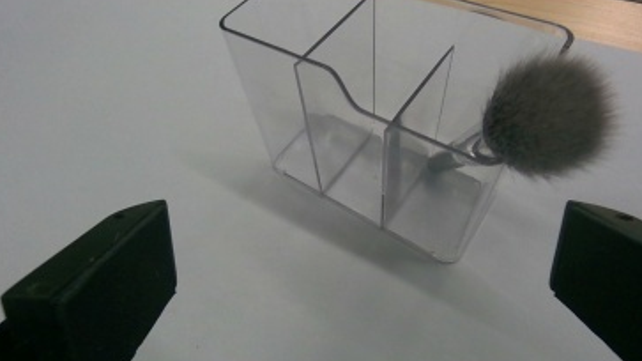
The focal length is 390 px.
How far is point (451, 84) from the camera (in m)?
0.187
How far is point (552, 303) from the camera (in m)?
0.185
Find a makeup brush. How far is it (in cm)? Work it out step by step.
Pixel: (547, 126)
Endpoints: (513, 166), (588, 62)
Size in the image = √((588 − 513)² + (166 − 62)²) = 128 px
Actual size ≈ 2.8 cm
Distance = focal length × actual size / size in the image = 390 × 2.8 / 128 = 8.5 cm
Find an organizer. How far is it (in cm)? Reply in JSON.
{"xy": [370, 64], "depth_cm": 20.4}
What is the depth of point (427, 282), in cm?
19.6
